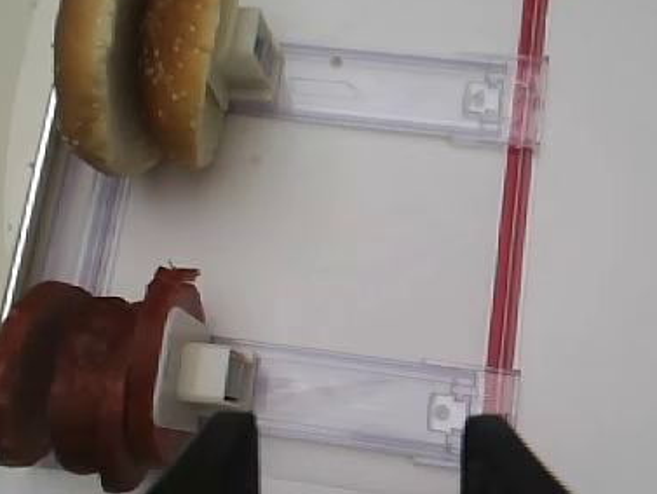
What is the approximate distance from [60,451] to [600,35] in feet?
0.852

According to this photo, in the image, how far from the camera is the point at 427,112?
0.346 m

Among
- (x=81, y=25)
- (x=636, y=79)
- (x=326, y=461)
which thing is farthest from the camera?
(x=636, y=79)

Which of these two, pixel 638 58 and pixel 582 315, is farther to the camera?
pixel 638 58

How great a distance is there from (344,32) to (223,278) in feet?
0.378

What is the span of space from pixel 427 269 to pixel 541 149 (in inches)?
2.65

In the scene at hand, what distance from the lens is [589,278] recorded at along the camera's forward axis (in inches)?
12.75

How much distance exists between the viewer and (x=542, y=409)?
0.314m

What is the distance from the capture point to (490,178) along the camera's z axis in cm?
33.8

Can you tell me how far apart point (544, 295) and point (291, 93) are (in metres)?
0.132

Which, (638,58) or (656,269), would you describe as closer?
(656,269)

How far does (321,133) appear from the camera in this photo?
0.349 m

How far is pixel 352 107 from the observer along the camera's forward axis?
350 millimetres

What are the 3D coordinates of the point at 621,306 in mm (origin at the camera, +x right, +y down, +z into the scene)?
(111, 23, 320)

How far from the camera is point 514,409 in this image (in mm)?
315

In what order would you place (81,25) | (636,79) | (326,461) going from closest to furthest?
(81,25) < (326,461) < (636,79)

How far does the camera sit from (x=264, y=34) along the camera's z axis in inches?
12.82

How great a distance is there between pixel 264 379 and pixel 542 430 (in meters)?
0.106

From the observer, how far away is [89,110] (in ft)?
0.901

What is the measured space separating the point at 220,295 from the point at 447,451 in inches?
4.15

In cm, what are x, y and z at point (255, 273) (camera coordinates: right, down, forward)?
(-2.9, 1.0, 33.7)

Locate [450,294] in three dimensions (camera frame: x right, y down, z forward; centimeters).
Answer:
(4.7, 1.8, 32.8)

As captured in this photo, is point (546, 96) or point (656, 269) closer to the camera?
point (656, 269)
